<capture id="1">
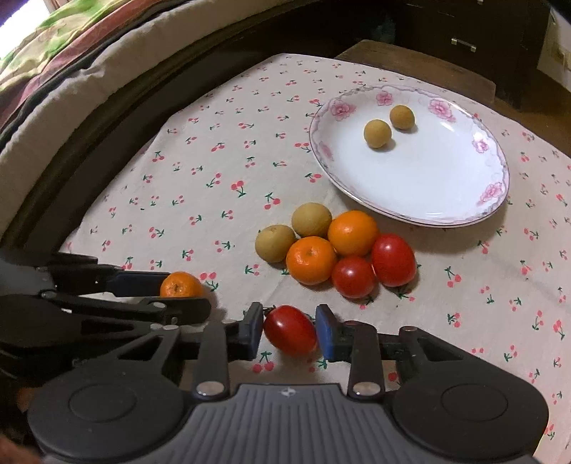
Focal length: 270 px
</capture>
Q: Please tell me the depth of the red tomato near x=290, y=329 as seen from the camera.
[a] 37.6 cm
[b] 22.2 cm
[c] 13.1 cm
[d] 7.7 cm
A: c
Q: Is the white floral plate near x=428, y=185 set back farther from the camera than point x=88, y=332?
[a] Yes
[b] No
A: a
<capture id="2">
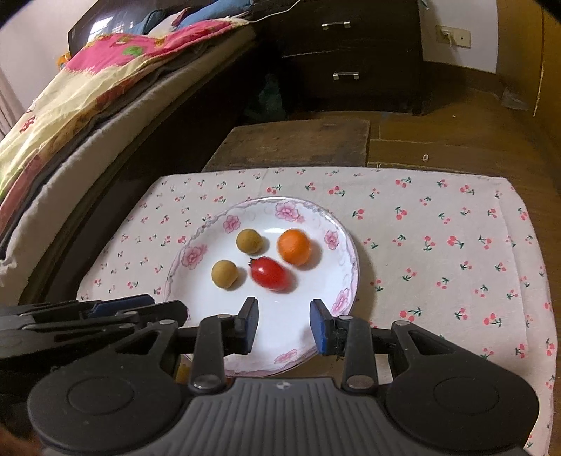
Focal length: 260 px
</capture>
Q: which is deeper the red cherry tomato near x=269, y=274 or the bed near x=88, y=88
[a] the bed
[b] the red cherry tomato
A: a
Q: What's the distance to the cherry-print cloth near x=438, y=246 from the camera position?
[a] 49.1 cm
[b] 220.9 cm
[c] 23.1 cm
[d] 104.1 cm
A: c
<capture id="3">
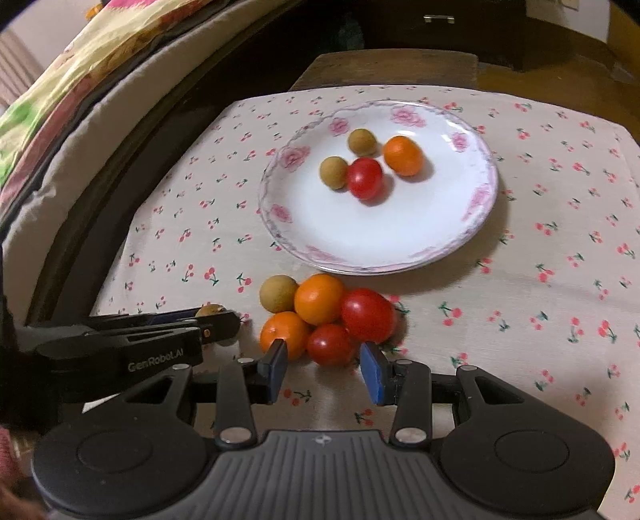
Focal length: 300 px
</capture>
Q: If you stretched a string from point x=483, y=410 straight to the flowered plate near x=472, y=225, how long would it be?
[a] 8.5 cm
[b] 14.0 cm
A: b
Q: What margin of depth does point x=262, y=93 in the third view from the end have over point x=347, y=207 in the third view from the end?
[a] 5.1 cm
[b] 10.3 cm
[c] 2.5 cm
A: b
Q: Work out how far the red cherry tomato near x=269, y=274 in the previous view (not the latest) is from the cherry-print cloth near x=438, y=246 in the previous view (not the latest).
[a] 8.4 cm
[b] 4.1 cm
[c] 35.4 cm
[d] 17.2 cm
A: d
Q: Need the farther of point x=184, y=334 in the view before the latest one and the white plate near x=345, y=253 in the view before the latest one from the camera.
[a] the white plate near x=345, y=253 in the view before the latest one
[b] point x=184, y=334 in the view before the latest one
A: a
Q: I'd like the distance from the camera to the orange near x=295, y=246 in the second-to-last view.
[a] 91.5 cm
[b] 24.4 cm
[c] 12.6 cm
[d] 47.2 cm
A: b
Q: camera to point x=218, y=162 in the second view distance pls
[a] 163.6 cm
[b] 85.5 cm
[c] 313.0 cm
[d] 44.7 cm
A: d
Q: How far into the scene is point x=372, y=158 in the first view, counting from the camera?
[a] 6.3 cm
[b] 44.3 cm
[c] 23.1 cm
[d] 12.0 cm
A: c
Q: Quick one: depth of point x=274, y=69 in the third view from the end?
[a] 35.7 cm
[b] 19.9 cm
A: a
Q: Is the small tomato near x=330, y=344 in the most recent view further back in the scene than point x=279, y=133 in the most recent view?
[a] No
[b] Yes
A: a
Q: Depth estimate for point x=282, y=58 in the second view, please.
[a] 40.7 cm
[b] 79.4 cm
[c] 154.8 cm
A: b
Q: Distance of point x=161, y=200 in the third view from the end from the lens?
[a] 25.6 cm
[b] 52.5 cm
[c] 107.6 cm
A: a
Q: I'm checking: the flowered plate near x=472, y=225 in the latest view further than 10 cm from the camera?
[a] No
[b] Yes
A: b
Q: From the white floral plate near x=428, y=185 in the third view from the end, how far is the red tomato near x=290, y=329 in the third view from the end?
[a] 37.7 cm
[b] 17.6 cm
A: b
